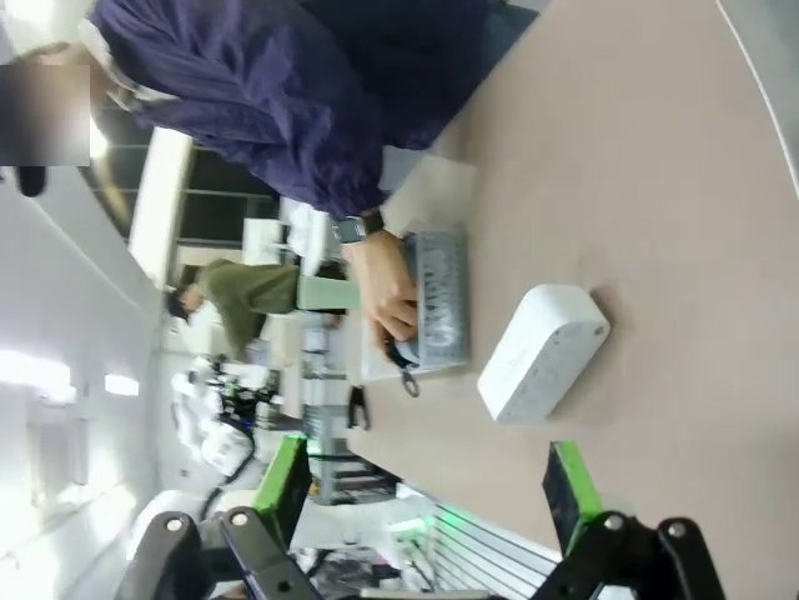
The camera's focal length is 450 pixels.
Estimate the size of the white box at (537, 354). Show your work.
Real size ≈ 13.9 cm
Endpoints: (492, 416), (584, 290)
Size in the image = √((584 - 492)² + (416 - 290)²) = 156 px
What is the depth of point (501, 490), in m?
0.50
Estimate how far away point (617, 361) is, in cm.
34.7
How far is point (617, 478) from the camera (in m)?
0.33
